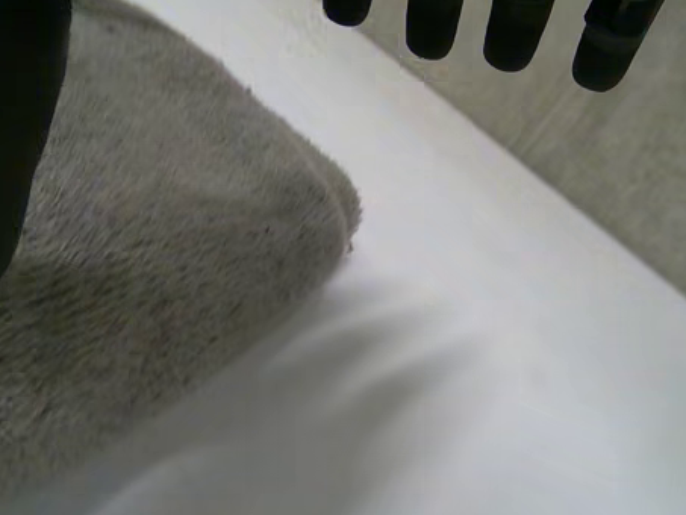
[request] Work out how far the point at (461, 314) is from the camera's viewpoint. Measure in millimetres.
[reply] 319 mm.
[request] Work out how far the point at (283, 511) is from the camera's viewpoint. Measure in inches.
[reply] 6.9 in.
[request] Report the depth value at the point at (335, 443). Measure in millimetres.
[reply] 207 mm.
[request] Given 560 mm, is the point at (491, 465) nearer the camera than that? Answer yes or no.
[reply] Yes.
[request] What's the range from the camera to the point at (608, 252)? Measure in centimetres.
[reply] 55.5 cm.
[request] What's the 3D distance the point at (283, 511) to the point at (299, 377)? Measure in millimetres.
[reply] 56 mm.
